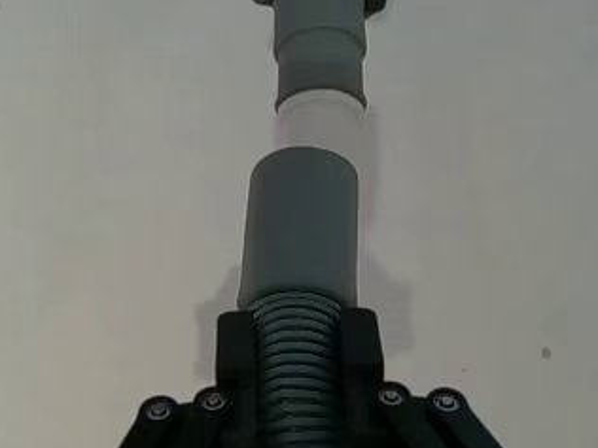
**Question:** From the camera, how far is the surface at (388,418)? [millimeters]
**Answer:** 147 mm

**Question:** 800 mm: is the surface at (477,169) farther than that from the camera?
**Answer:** No

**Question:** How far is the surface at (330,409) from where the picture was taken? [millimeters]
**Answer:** 154 mm

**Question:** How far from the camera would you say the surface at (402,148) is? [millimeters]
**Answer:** 384 mm

